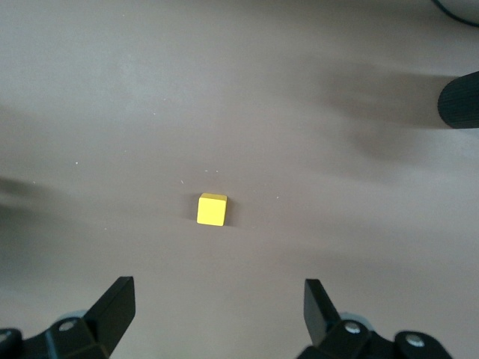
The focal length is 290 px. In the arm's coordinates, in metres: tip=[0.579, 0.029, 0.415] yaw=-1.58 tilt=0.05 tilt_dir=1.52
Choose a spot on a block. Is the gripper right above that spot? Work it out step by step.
Block: at (212, 209)
Where the gripper would land: (244, 187)
Gap right in the image ≈ -0.059 m
Gap up in the image ≈ -0.036 m
Image right, in the arm's axes = (cos(yaw), sin(yaw)) = (cos(-1.58), sin(-1.58)) = (-0.009, -1.000)
Image up, in the arm's axes = (-sin(yaw), cos(yaw)) = (1.000, -0.009)
Move = gap right × image right + gap up × image up = -0.059 × (-0.009, -1.000) + (-0.036) × (1.000, -0.009) = (-0.035, 0.059) m
Goal = tip + move = (0.579, 0.029) + (-0.035, 0.059) = (0.544, 0.088) m
Distance to move = √((-0.035)² + 0.059²) = 0.069 m
Lined up (within 0.02 m)? 0.069 ≥ 0.02, so no
